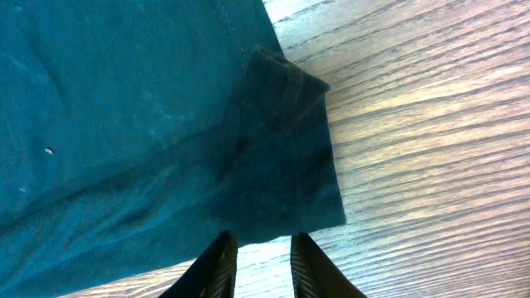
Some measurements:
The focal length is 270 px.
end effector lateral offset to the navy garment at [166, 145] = 2 in to the left
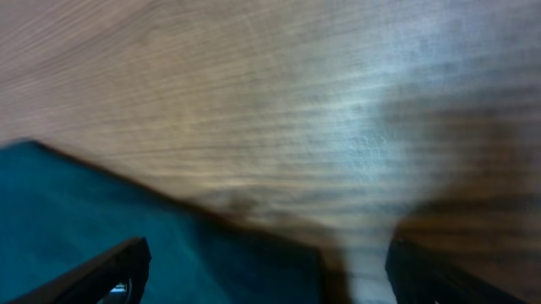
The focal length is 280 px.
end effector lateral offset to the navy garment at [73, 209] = 5 in to the left
